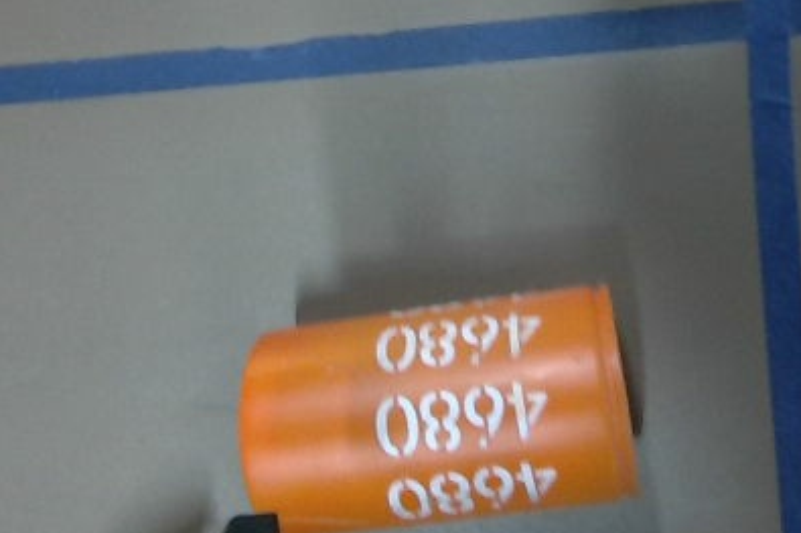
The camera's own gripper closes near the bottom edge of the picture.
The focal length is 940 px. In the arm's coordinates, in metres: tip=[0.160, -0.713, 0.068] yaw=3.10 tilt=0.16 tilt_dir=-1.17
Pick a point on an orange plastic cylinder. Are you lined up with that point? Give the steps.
Orange plastic cylinder: pixel (479, 408)
Where the gripper would land: (561, 486)
Offset right in the image: about -0.016 m
Offset up in the image: about 0.015 m
Image right, in the arm's axes = (cos(yaw), sin(yaw)) = (cos(3.10), sin(3.10)) = (-0.999, 0.042)
Image up, in the arm's axes = (-sin(yaw), cos(yaw)) = (-0.042, -0.999)
Move = offset right * image right + offset up * image up = -0.016 * (-0.999, 0.042) + 0.015 * (-0.042, -0.999) = (0.015, -0.016) m
New position = tip + move = (0.160, -0.713) + (0.015, -0.016) = (0.175, -0.729) m
Length of the move = sqrt(0.015^2 + (-0.016)^2) = 0.022 m
Lined up (within 0.02 m)? 0.022 >= 0.02, so no
